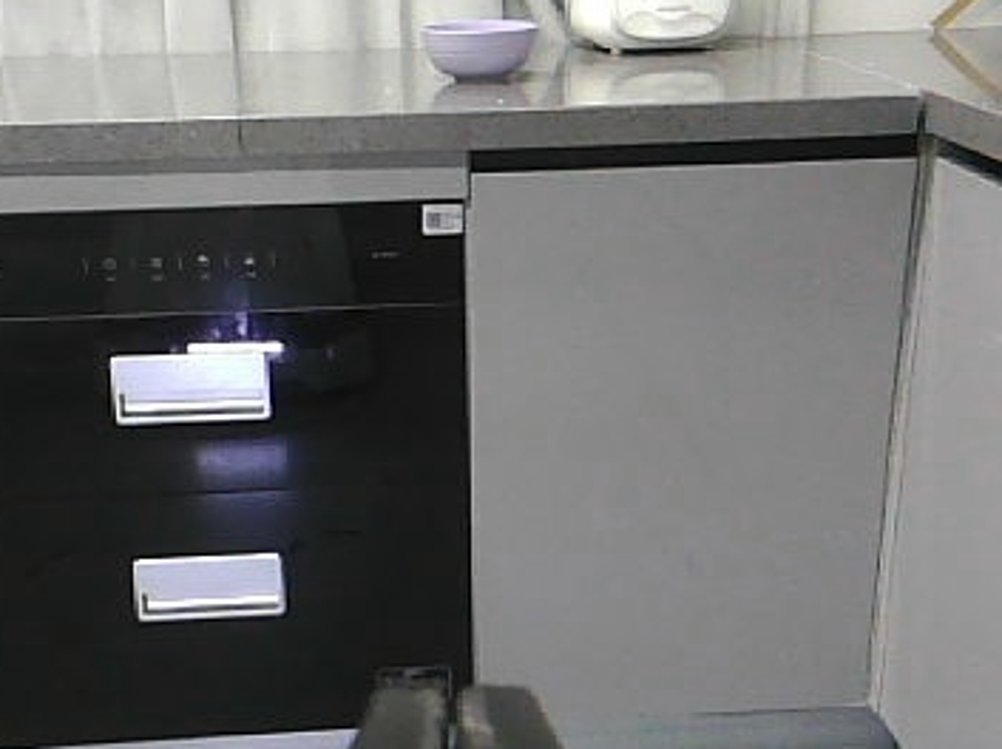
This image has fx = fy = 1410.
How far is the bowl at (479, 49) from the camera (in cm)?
154.8
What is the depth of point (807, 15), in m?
1.967
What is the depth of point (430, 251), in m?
1.440
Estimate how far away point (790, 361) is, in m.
1.507
